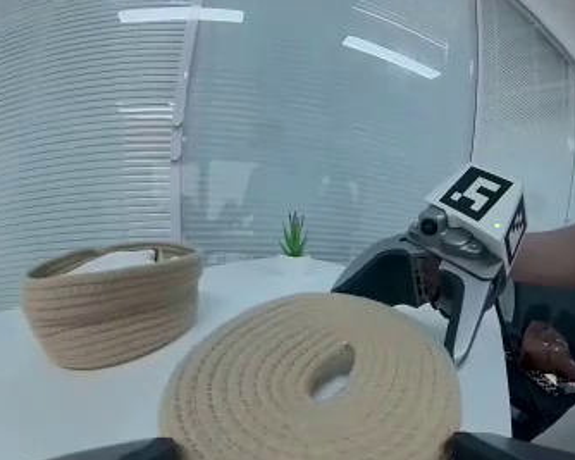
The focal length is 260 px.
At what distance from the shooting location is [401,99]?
0.89 meters

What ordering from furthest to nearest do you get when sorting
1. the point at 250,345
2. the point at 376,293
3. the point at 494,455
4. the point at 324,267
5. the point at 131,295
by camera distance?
1. the point at 324,267
2. the point at 376,293
3. the point at 131,295
4. the point at 250,345
5. the point at 494,455

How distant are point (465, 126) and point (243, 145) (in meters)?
0.88

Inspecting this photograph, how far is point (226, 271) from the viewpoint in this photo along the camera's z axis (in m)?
0.58

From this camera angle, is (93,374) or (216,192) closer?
(93,374)

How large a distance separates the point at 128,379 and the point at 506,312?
5.019 ft

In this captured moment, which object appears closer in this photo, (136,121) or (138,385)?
(138,385)

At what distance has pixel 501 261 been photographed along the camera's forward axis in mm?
184

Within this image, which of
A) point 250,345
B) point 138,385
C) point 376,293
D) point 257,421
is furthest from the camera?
point 376,293

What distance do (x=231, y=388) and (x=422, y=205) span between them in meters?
1.02

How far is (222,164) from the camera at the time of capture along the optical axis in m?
0.78

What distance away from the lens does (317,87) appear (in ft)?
2.69

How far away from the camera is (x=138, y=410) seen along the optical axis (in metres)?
0.14

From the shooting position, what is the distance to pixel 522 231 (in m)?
0.20

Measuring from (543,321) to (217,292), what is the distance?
4.759ft

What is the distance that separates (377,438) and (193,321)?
259mm

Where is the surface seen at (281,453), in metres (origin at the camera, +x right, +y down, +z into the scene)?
(-0.005, 0.081, 0.072)

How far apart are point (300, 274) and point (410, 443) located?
1.557 ft

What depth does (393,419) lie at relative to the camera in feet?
0.27

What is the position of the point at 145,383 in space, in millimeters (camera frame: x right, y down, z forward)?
(-119, 113, 172)

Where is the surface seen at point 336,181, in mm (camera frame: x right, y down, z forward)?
(156, -160, 862)

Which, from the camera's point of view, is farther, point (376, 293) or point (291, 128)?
point (291, 128)

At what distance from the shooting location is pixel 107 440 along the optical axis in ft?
0.36
